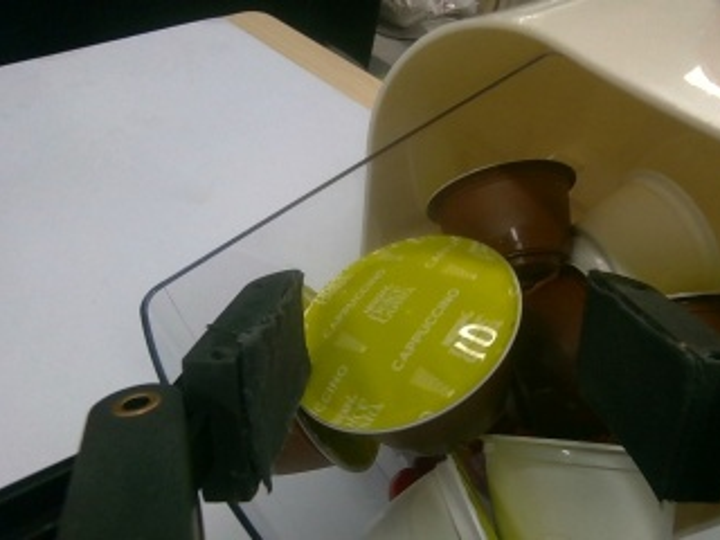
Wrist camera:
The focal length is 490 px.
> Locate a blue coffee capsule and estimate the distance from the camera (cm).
I can't tell, because I don't see any blue coffee capsule.
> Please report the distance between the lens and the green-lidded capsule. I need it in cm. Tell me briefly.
The green-lidded capsule sits about 9.1 cm away.
